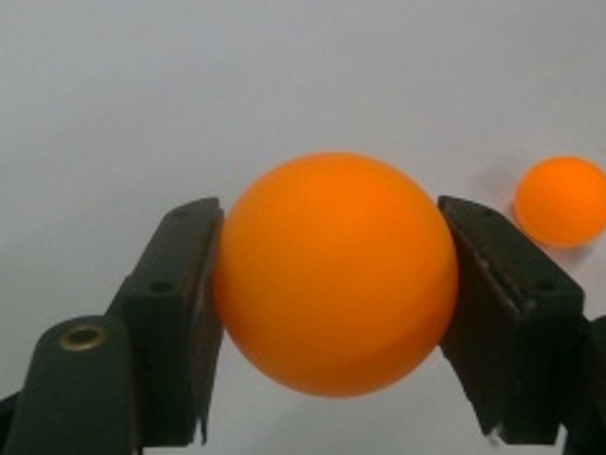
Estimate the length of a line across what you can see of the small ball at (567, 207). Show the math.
Physical size ≈ 3.9 cm
Edges: (538, 163), (590, 241)
Apparent size = √((590 − 538)² + (241 − 163)²) = 94 px
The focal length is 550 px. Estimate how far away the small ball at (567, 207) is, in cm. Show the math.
Depth = focal length × physical size ÷ apparent size = 550 × 3.9 ÷ 94 = 22.8 cm
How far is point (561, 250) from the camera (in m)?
0.254
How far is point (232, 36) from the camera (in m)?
0.295
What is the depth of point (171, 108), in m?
0.261
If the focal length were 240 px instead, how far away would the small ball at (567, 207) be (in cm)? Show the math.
Depth = focal length × physical size ÷ apparent size = 240 × 3.9 ÷ 94 = 10.0 cm
